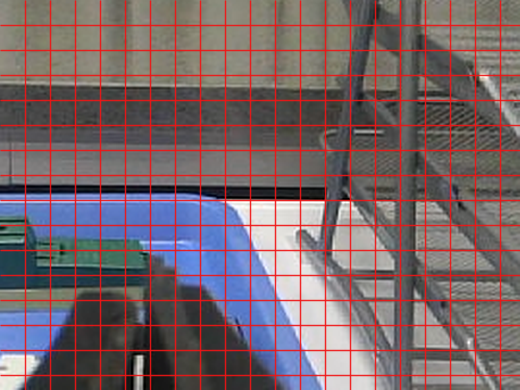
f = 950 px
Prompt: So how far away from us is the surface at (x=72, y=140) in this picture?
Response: Depth: 743 mm.

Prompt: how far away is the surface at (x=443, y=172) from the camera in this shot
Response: About 457 mm from the camera.

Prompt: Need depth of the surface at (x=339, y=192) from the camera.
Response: Somewhere near 636 mm.

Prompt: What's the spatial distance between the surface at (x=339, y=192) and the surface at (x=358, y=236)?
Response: About 71 mm.

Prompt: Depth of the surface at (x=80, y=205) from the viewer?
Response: It's about 667 mm away.

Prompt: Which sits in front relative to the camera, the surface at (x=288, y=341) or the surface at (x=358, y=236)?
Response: The surface at (x=288, y=341) is the nearer one.

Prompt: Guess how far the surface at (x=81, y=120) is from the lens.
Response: The depth is 736 mm.

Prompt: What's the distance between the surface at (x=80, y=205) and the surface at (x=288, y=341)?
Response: roughly 221 mm

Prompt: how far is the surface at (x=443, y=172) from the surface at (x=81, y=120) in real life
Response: Looks like 361 mm.

